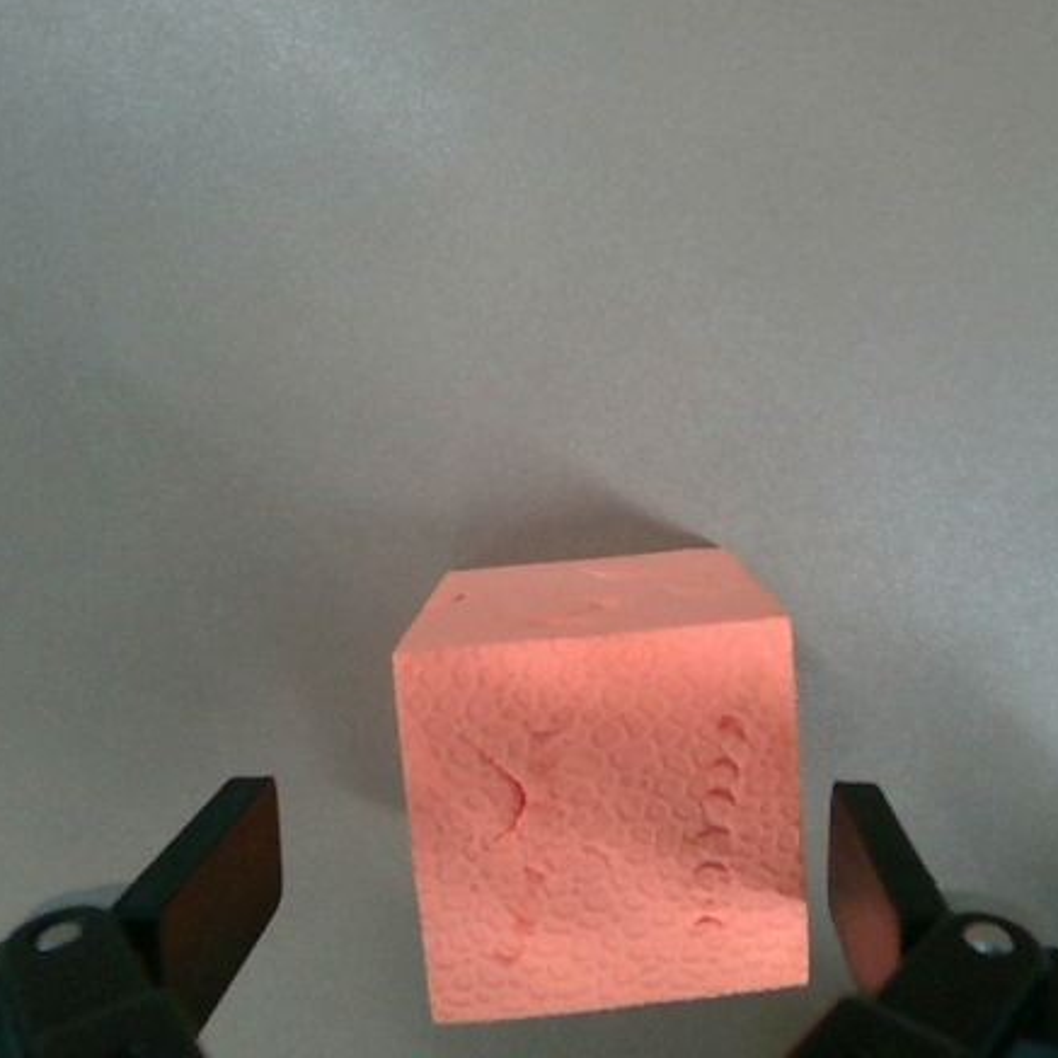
From the image, the width of the pink block at 596,708 is estimated at 6 centimetres.
From the viewpoint of this photo, the pink block at 596,708 is 14 centimetres away.
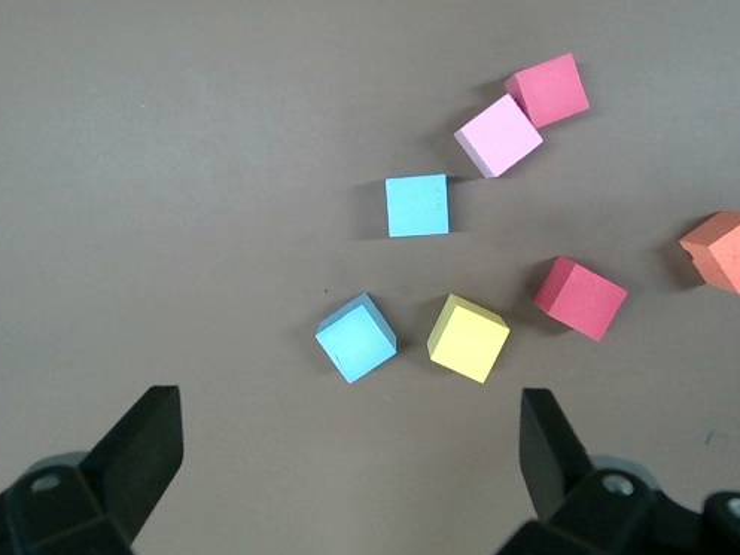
From the viewpoint of this photo, the pink block at 499,136 is 57 centimetres away.
